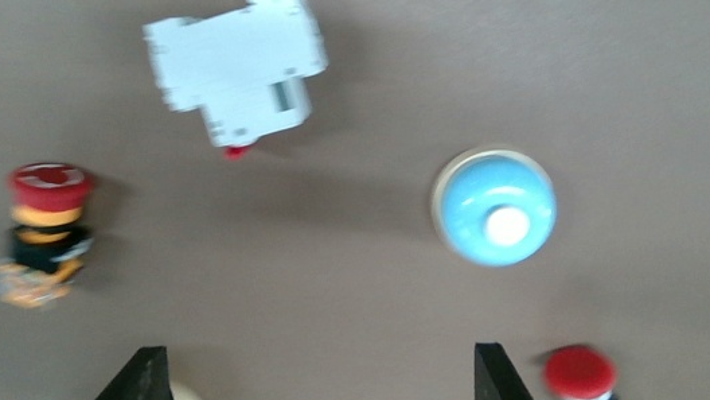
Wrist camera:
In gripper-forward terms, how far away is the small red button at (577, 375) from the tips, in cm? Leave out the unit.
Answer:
12.0
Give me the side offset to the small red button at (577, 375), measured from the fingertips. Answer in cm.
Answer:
right by 13.8
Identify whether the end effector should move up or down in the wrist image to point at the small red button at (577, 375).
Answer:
down
